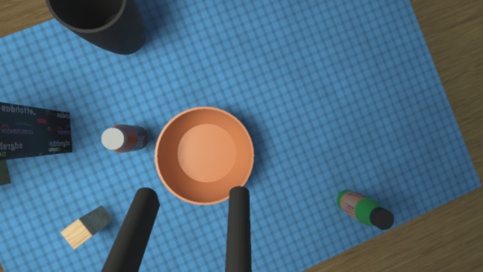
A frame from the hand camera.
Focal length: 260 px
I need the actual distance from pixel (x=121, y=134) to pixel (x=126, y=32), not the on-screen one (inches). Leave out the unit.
5.7

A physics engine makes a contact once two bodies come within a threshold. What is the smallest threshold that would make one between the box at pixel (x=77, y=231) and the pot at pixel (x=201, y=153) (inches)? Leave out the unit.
4.9

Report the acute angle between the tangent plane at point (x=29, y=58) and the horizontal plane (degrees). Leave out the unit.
0

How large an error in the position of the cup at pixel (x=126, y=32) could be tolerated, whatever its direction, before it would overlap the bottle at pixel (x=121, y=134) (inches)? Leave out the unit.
4.5

